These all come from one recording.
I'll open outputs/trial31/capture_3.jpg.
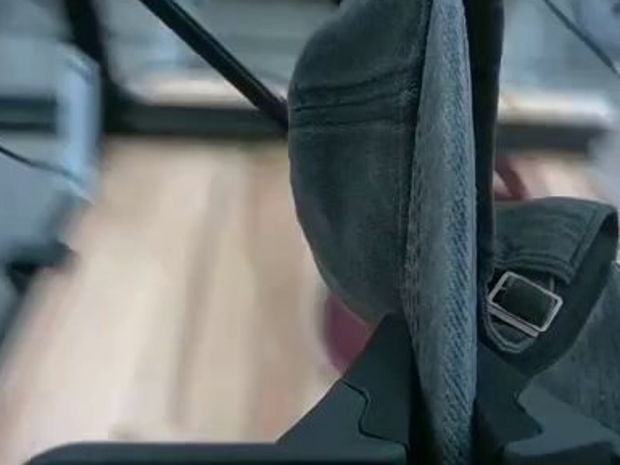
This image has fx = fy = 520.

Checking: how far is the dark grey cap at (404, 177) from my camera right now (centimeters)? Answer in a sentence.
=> From the look of it, the dark grey cap at (404, 177) is 10.5cm from the camera.
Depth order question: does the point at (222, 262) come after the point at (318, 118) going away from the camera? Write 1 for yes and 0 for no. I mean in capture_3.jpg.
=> 1
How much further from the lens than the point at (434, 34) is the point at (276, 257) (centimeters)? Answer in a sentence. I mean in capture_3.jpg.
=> Relative to the point at (434, 34), the point at (276, 257) is further back by 42.7cm.
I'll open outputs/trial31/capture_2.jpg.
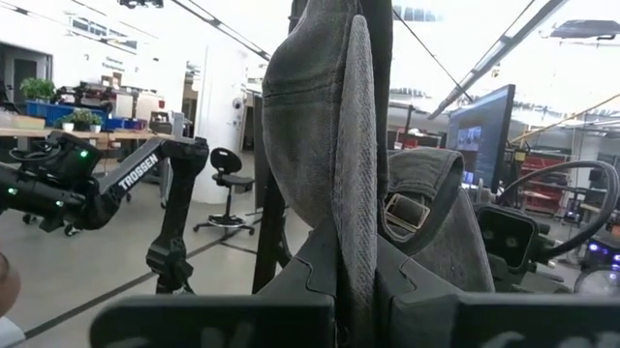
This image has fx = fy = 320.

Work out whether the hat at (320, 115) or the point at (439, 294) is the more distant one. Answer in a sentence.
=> Comparing how far the hat at (320, 115) and the point at (439, 294) are from the camera, the farther is the hat at (320, 115).
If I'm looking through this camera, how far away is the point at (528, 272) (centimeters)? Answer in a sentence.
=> In camera coordinates, the point at (528, 272) has a depth of 23.4cm.
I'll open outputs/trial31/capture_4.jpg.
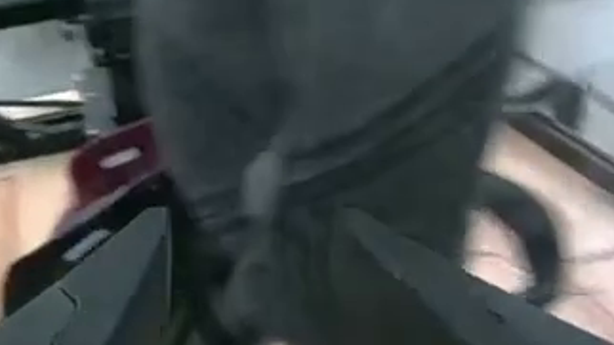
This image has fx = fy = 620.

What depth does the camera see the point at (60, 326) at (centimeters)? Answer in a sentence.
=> Relative to the camera, the point at (60, 326) sits at a depth of 6.2cm.
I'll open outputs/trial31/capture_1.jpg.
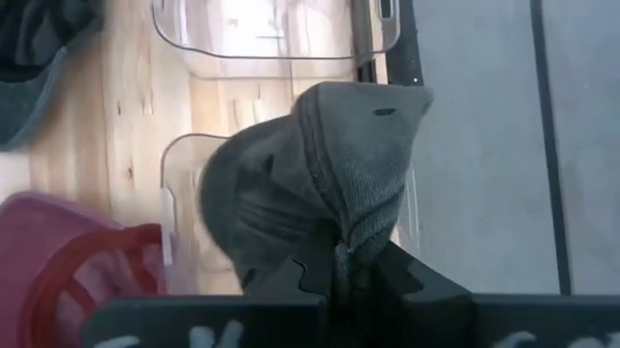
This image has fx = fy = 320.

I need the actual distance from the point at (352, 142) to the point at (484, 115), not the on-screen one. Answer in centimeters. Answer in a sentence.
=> The estimated distance from the point at (484, 115) to the point at (352, 142) is 167.6cm.
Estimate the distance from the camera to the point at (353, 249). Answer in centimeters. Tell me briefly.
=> From the lens, the point at (353, 249) is about 8.3cm away.
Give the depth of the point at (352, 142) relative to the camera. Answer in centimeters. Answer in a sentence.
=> The range from the camera to the point at (352, 142) is 9.6cm.
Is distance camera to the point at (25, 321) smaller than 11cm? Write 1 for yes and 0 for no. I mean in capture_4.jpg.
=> 1
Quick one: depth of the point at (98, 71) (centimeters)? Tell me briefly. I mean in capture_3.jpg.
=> The scene depth at the point at (98, 71) is 60.4cm.
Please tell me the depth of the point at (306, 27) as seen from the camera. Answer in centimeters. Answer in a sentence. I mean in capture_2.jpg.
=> From where the picture was taken, the point at (306, 27) is about 11.7cm away.
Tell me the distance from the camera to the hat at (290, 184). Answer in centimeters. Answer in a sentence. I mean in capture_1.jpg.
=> Along the camera's viewing axis, the hat at (290, 184) is 11.1cm out.
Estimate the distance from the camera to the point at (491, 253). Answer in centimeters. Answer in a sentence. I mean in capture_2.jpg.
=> The picture puts the point at (491, 253) at a depth of 26.4cm.
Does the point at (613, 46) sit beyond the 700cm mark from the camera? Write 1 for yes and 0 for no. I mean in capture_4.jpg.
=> 0
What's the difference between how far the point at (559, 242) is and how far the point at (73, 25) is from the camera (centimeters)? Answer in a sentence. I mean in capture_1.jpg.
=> The offset in depth of the point at (559, 242) relative to the point at (73, 25) is 126.5cm.
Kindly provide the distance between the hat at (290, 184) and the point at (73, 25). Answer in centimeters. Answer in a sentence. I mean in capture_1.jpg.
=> The hat at (290, 184) and the point at (73, 25) sit about 36.8cm from each other.
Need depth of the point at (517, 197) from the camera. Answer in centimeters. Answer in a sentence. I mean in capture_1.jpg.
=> The camera sees the point at (517, 197) at a depth of 154.8cm.
